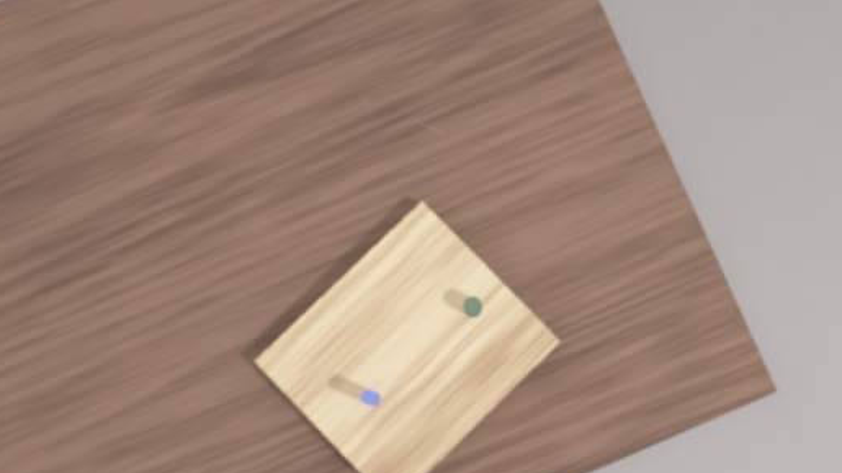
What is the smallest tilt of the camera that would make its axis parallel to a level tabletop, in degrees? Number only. 79
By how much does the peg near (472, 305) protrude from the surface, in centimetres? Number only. 1
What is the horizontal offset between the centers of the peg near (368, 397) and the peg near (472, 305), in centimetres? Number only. 5
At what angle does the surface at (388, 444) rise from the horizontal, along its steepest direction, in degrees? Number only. 0
